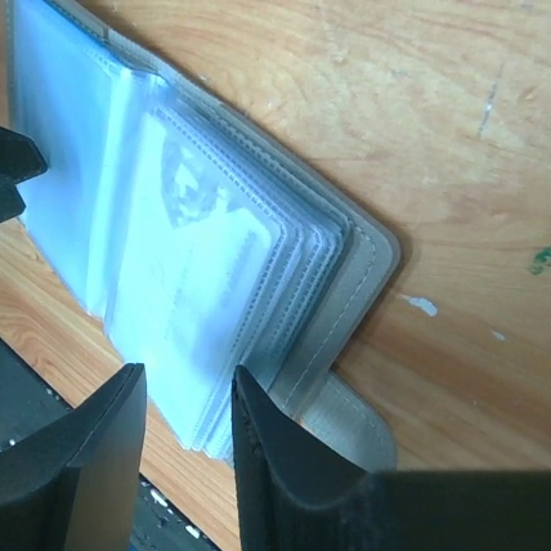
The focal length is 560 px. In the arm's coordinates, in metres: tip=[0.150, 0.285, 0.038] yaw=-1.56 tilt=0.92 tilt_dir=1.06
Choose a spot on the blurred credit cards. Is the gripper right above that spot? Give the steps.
Blurred credit cards: at (193, 246)
Going straight down, the gripper lands at: (209, 366)
Gap right in the image ≈ -0.006 m
Gap up in the image ≈ 0.034 m
Image right, in the arm's axes = (cos(yaw), sin(yaw)) = (cos(-1.56), sin(-1.56)) = (0.011, -1.000)
Image up, in the arm's axes = (-sin(yaw), cos(yaw)) = (1.000, 0.011)
Move = gap right × image right + gap up × image up = -0.006 × (0.011, -1.000) + 0.034 × (1.000, 0.011) = (0.034, 0.006) m
Target = tip + move = (0.150, 0.285) + (0.034, 0.006) = (0.184, 0.291) m
Length of the move = √(0.034² + 0.006²) = 0.035 m
Lined up (within 0.02 m)? 0.035 ≥ 0.02, so no
